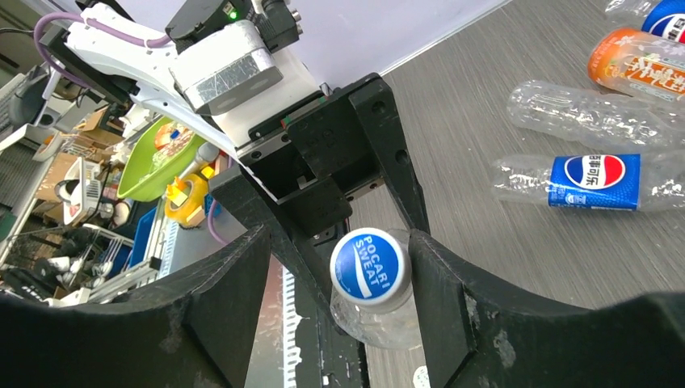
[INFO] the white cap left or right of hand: right
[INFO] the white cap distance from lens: 132 millimetres
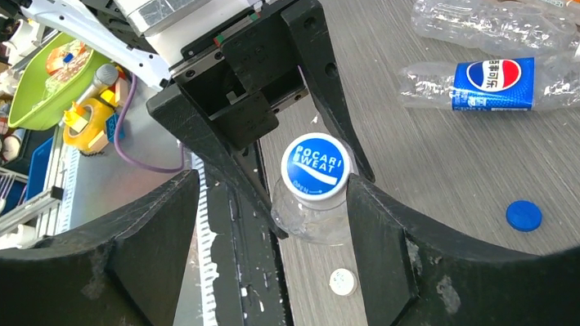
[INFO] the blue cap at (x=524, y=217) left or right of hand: right
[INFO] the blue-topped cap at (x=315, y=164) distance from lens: 147 millimetres
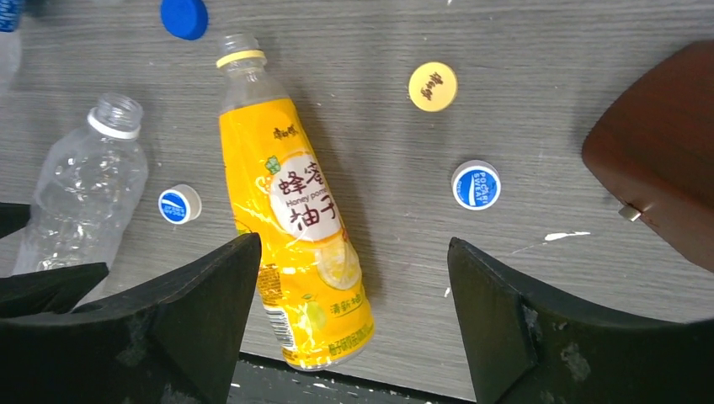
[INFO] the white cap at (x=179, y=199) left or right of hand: left
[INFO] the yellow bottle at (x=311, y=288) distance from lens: 228 millimetres
